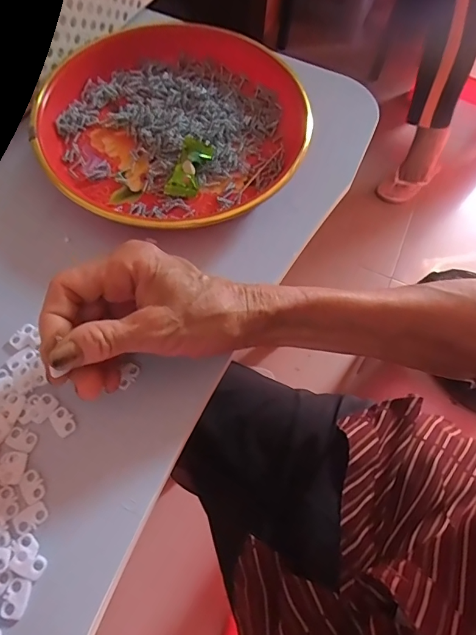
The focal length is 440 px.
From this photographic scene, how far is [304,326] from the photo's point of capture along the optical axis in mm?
272

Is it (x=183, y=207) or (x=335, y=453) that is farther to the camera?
(x=335, y=453)

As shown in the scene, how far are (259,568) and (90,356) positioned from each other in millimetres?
261

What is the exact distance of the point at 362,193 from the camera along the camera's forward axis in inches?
49.91

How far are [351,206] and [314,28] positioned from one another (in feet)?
2.744

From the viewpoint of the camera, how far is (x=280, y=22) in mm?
1728

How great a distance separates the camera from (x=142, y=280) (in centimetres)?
24.4

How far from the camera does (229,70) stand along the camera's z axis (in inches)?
16.13

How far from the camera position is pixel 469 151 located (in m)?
1.394

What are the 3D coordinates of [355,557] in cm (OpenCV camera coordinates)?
(9.6, 19.6, 35.6)

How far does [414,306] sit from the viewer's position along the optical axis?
27.4cm

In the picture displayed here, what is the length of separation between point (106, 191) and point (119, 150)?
0.140ft

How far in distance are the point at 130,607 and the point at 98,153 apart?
815 mm

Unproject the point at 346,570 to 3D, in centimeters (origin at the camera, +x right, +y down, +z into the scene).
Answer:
(8.7, 20.3, 35.0)

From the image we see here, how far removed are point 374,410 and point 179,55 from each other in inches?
15.13

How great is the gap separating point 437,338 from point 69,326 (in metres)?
0.226

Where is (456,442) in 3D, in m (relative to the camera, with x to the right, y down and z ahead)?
(0.205, 0.117, 0.409)

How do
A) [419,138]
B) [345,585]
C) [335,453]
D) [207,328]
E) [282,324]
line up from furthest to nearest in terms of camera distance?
[419,138] → [335,453] → [345,585] → [282,324] → [207,328]

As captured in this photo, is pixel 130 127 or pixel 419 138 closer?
pixel 130 127

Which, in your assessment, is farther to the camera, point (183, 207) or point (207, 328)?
point (183, 207)

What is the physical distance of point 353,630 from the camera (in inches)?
12.93

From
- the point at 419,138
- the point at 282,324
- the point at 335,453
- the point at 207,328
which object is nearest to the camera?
the point at 207,328

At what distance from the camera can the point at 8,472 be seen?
9.98 inches
